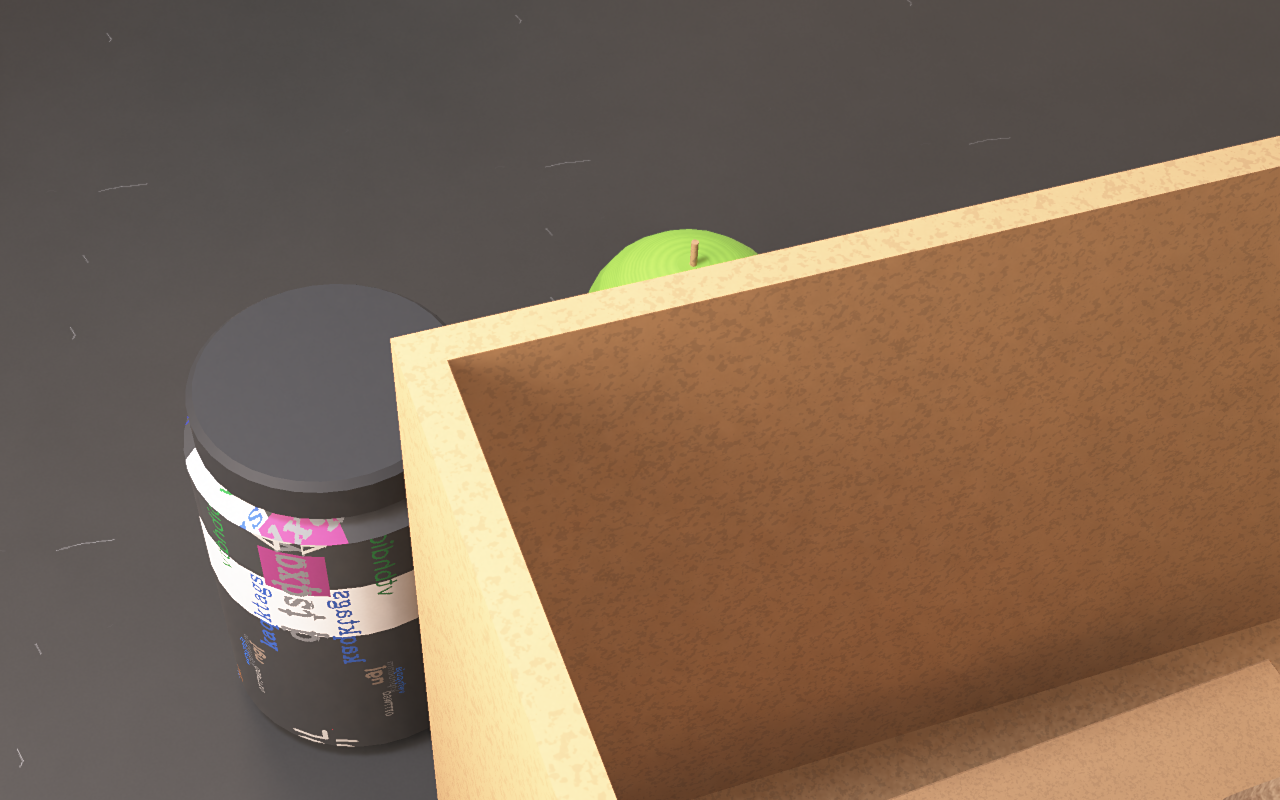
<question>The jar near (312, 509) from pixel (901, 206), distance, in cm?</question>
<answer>34.2 centimetres.</answer>
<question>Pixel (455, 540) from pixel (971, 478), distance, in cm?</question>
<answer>17.0 centimetres.</answer>
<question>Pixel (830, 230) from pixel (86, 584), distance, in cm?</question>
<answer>31.5 centimetres.</answer>
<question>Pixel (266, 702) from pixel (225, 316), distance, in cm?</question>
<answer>18.2 centimetres.</answer>
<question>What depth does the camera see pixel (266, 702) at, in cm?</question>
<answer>53.4 centimetres.</answer>
